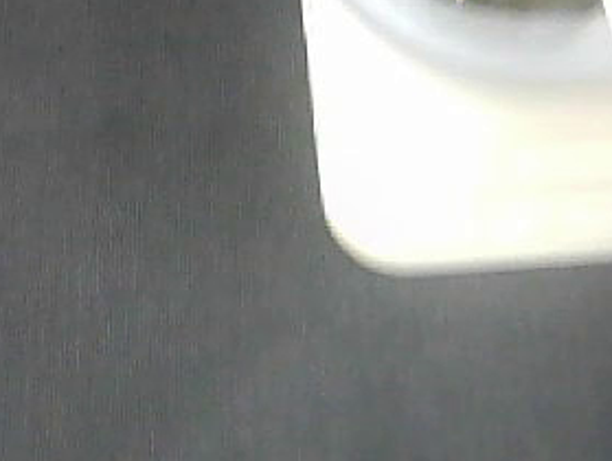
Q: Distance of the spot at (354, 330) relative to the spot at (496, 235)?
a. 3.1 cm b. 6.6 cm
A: b
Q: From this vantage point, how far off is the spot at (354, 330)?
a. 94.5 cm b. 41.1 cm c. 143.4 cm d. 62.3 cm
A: b
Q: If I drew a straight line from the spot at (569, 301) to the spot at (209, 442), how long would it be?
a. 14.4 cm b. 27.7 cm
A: a
